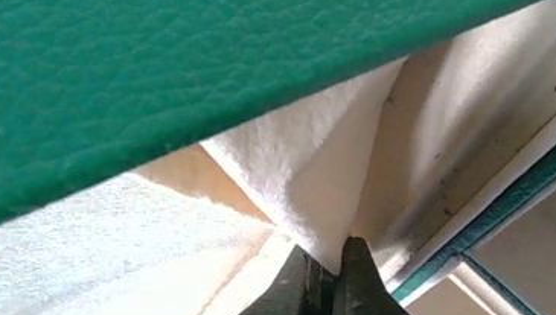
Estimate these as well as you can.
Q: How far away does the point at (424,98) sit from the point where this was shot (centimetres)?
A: approx. 10.4 centimetres
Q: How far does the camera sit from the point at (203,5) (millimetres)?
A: approx. 63 millimetres
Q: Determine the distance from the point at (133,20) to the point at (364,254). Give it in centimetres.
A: approx. 7.7 centimetres
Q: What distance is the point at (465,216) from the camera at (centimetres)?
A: approx. 11.3 centimetres
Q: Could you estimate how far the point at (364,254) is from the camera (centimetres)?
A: approx. 12.6 centimetres
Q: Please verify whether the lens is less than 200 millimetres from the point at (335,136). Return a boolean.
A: true
